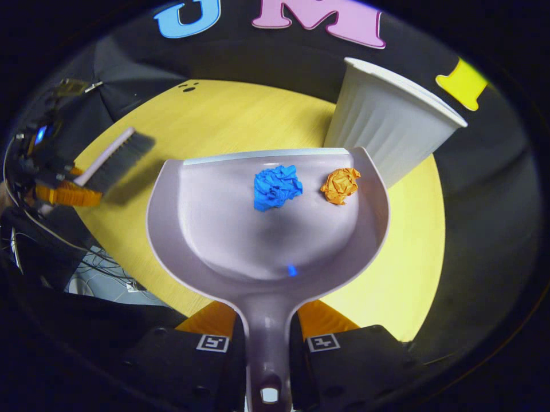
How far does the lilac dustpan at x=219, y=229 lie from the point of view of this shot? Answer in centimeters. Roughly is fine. Estimated at 16 cm.
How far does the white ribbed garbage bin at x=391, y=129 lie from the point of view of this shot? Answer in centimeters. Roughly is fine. Estimated at 15 cm.
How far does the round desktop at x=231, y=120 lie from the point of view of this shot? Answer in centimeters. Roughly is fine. Estimated at 33 cm.
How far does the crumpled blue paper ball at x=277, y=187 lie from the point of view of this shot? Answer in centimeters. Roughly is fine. Estimated at 17 cm.
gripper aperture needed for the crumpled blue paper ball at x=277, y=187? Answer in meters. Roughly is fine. 0.04 m or so.
